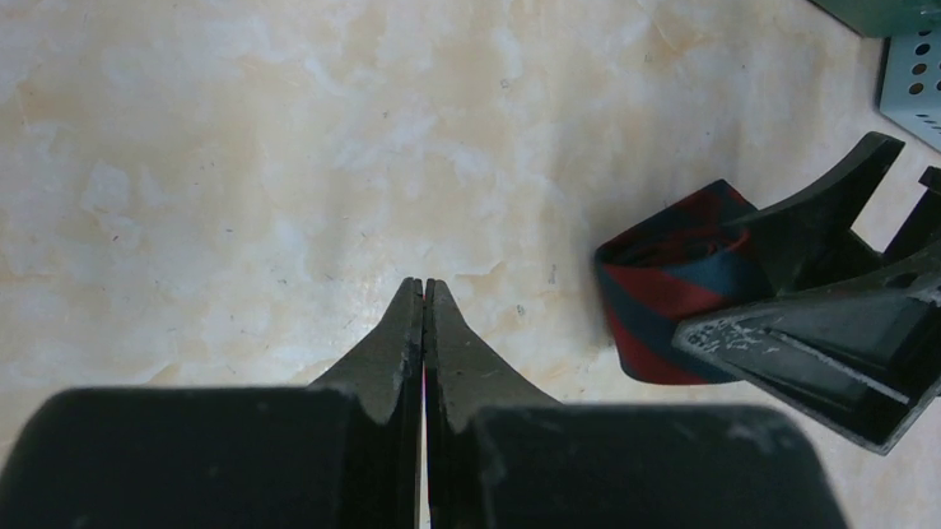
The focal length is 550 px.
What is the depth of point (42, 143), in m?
0.18
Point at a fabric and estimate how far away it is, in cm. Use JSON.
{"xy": [679, 270], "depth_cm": 23.6}
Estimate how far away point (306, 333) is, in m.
0.22
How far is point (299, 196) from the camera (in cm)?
21.7
